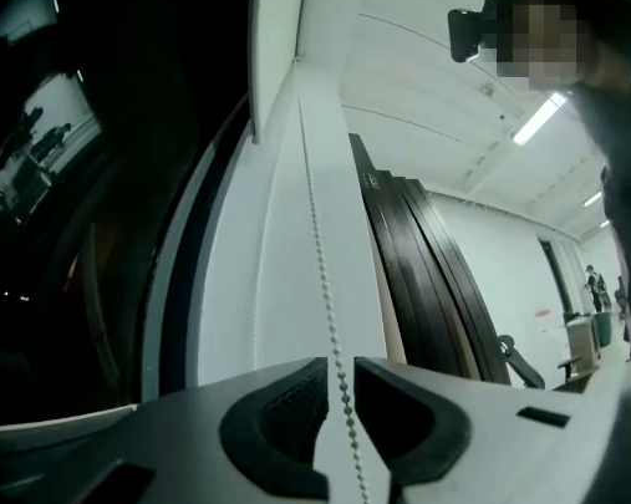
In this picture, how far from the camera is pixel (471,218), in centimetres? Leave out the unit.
216.6

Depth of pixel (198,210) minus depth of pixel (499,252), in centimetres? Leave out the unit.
-170.6

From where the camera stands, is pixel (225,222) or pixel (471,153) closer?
pixel (225,222)

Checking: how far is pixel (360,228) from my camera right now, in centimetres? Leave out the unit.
31.6

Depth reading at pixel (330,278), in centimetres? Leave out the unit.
26.8

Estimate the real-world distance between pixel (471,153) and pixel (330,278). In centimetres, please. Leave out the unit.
263.6

